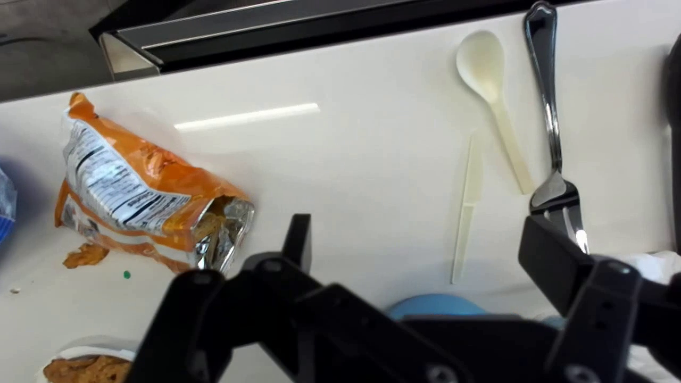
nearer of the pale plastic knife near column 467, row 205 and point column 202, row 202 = point column 202, row 202
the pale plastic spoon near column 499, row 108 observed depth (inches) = 12.6
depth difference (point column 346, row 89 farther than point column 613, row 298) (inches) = 8.7
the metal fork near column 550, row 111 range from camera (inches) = 12.7
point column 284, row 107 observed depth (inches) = 12.6
